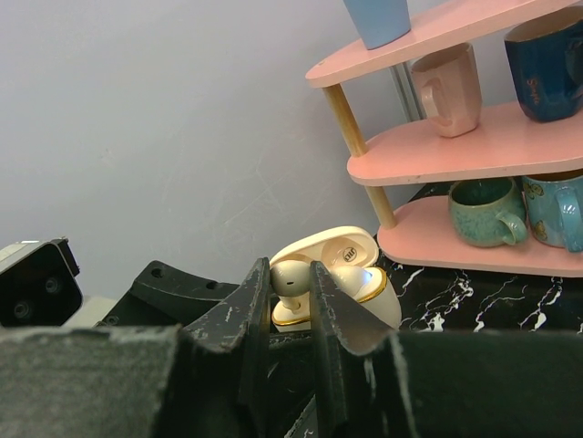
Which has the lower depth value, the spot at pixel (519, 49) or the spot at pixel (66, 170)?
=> The closer one is the spot at pixel (519, 49).
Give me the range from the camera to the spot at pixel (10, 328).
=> Maybe 15.3 cm.
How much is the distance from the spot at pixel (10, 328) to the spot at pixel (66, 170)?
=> My estimate is 39.4 cm.
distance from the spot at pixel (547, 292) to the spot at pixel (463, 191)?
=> Around 18.7 cm, point to point.
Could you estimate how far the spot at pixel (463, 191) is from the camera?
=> 57.1 cm from the camera.
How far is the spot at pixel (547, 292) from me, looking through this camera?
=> The camera is 47.9 cm from the spot at pixel (547, 292).
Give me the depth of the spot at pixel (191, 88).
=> Close to 54.6 cm.
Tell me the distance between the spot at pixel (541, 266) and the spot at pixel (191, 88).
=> Straight line: 56.5 cm.
